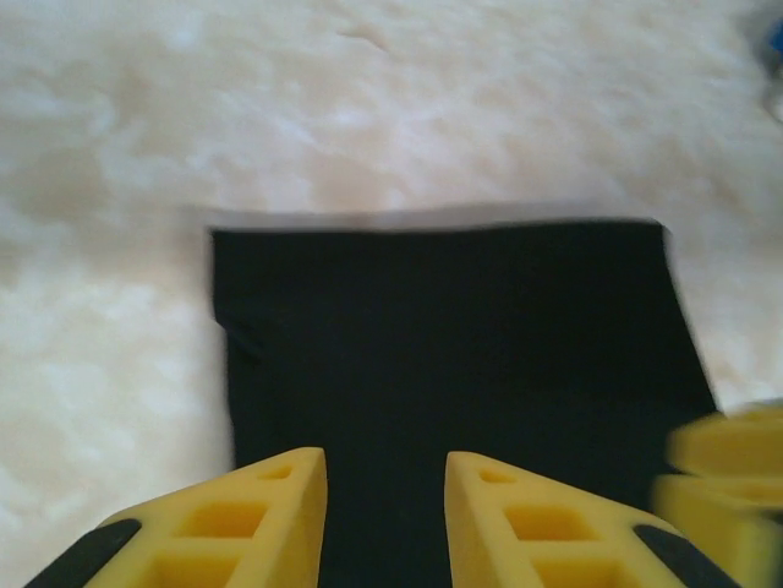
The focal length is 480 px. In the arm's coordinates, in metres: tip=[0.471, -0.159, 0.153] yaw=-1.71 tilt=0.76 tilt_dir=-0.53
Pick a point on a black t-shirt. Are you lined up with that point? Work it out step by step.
Black t-shirt: at (453, 343)
Spot straight below the gripper: (286, 441)
Offset right in the image ≈ 0.081 m
Offset up in the image ≈ 0.048 m
Image right, in the arm's axes = (cos(yaw), sin(yaw)) = (cos(-1.71), sin(-1.71)) = (-0.139, -0.990)
Image up, in the arm's axes = (-sin(yaw), cos(yaw)) = (0.990, -0.139)
Move = offset right × image right + offset up × image up = 0.081 × (-0.139, -0.990) + 0.048 × (0.990, -0.139) = (0.036, -0.087) m
Target = tip + move = (0.471, -0.159) + (0.036, -0.087) = (0.507, -0.246) m
Length of the move = √(0.036² + (-0.087)²) = 0.094 m
Lined up (within 0.02 m)? 0.094 ≥ 0.02, so no
